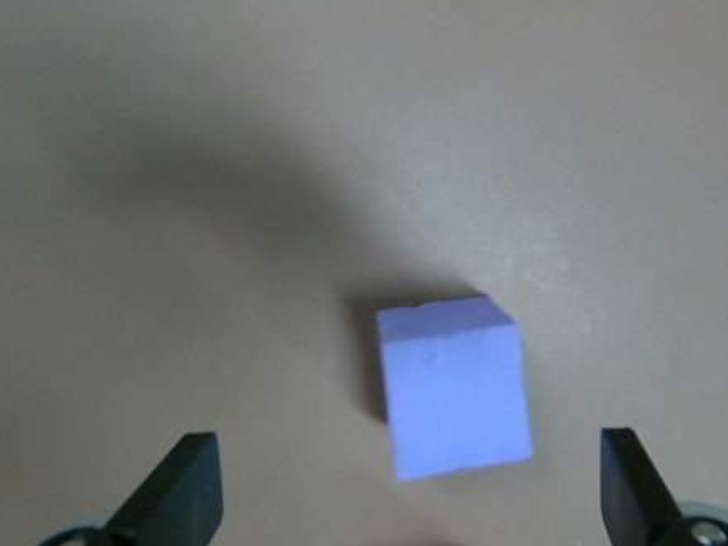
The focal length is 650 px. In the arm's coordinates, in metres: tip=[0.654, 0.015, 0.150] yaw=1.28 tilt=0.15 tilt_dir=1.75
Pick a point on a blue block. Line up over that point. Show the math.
Blue block: pixel (448, 351)
Spot straight below the gripper: (390, 331)
Gap right in the image ≈ 0.024 m
Gap up in the image ≈ -0.007 m
Image right, in the arm's axes = (cos(yaw), sin(yaw)) = (cos(1.28), sin(1.28)) = (0.287, 0.958)
Image up, in the arm's axes = (-sin(yaw), cos(yaw)) = (-0.958, 0.287)
Move = gap right × image right + gap up × image up = 0.024 × (0.287, 0.958) + (-0.007) × (-0.958, 0.287) = (0.014, 0.021) m
Goal = tip + move = (0.654, 0.015) + (0.014, 0.021) = (0.668, 0.036) m
Distance to move = √(0.014² + 0.021²) = 0.025 m
Lined up to begin with (within 0.02 m)? 0.025 ≥ 0.02, so no
